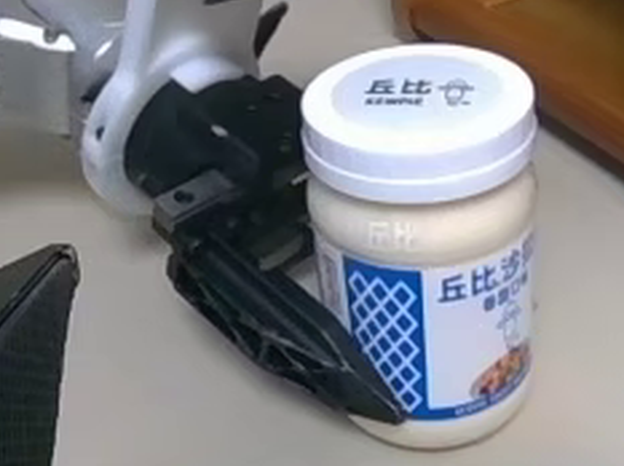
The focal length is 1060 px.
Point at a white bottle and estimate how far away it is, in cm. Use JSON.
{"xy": [421, 129], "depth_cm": 23.7}
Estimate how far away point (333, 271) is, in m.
0.258
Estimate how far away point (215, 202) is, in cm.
28.9
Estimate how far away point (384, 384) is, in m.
0.266
